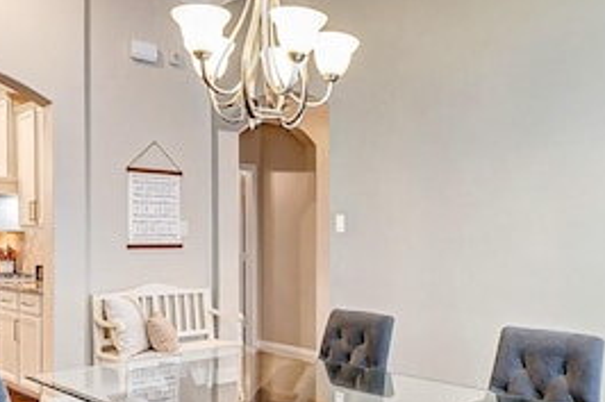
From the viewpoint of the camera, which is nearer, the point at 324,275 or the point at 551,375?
the point at 551,375

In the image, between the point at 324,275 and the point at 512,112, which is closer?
the point at 512,112

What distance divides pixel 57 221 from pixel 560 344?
349 centimetres

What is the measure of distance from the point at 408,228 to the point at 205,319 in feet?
6.63

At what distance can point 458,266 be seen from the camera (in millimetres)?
3666

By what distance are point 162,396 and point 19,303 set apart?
10.4 ft

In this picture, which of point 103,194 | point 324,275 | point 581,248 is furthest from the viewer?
point 324,275

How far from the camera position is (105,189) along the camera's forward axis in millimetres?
4953

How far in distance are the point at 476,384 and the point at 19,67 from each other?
11.3 ft

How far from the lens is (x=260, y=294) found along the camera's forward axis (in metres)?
7.34

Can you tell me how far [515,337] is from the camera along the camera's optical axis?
8.04 ft

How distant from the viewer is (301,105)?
109 inches

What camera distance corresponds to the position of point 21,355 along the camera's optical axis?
512cm

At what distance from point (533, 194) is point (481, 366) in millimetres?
971

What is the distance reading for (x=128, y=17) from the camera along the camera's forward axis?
203 inches

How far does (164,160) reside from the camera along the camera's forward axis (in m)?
5.26

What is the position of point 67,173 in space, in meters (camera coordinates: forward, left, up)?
(4.75, 1.56, 0.17)

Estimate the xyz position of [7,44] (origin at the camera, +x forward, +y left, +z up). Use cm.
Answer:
(451, 181, 96)

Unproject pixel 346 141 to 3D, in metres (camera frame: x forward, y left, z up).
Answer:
(4.38, -0.30, 0.37)

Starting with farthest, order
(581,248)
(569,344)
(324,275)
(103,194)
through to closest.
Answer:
(324,275), (103,194), (581,248), (569,344)

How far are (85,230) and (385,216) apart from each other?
2.11m

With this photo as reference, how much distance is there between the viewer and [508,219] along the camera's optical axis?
3428 millimetres

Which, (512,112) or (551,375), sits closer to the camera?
(551,375)
